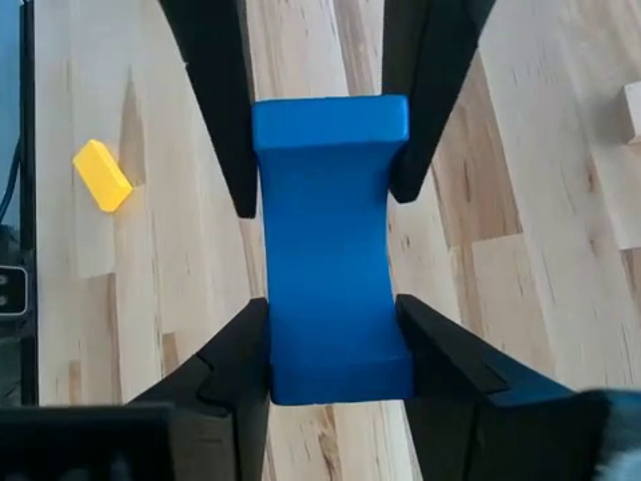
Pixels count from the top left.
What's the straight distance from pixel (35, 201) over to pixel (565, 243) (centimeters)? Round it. 44 cm
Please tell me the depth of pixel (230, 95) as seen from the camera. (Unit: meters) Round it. 0.09 m
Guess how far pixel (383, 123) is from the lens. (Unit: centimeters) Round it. 9 cm
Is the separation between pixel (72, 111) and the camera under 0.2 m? nope
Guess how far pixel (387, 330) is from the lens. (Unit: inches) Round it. 4 in
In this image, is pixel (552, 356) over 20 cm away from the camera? yep
